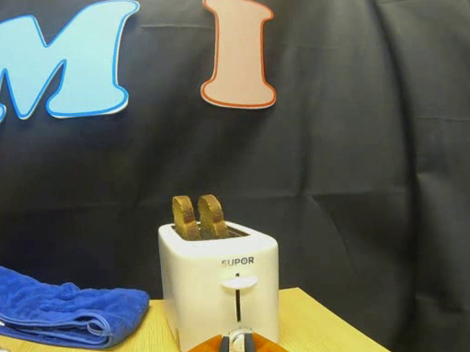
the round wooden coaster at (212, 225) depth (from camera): 38.2 cm.
